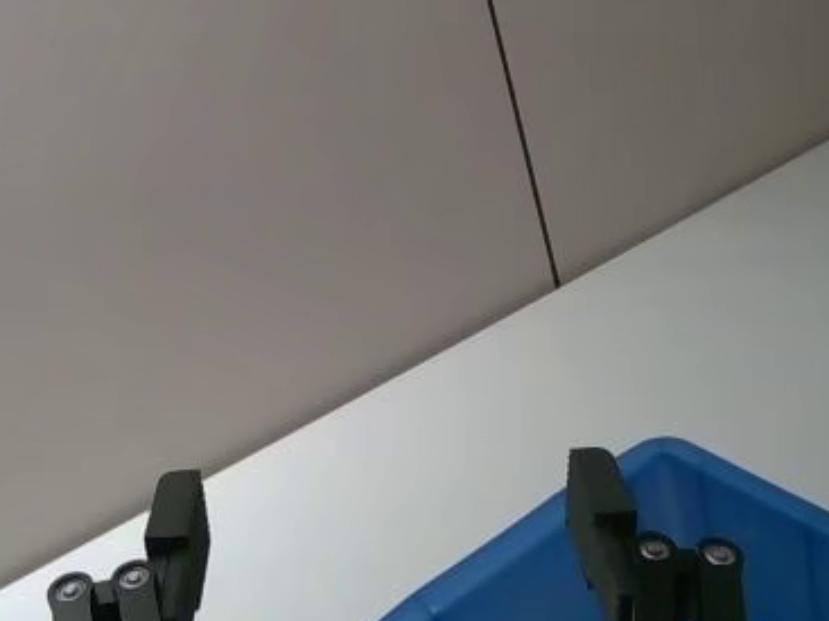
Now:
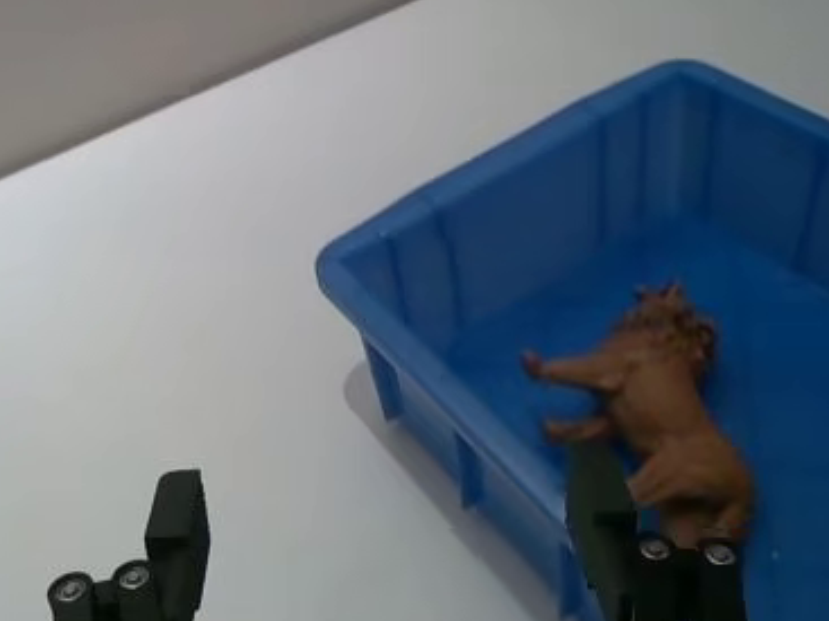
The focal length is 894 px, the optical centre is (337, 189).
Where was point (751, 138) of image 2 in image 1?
[741, 520]
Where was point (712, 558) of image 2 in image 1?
on the gripper
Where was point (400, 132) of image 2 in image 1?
[414, 506]
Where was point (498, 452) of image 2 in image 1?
out of view
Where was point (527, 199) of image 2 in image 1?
[520, 601]
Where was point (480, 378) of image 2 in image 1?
out of view
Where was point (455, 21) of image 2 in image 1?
[466, 379]
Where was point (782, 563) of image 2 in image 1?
out of view
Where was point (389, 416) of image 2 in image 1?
out of view
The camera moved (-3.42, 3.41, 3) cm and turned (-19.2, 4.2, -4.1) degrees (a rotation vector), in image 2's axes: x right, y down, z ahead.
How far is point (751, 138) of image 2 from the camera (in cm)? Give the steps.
Same point in image 1: (741, 520)
Lens distortion: small
Without the rotation = (741, 520) rotated by (19.2, -4.2, 4.1) degrees = (629, 225)
Disparity in x = 629 − 751 = -122 px
Pixels from centre = 629 − 337 = 292 px
Depth = (focal length × move right − pixels from centre × move ahead) ÷ disparity = (894 × (-3.42) − 292 × 3) ÷ (-122) = (-3057.48 − 876) ÷ (-122) = -3933.48 ÷ (-122) = 32.2 cm
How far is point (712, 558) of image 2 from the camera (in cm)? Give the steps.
Same point in image 1: it moves with the camera, so can't triangulate
Depth by eye ≈ 15.1 cm
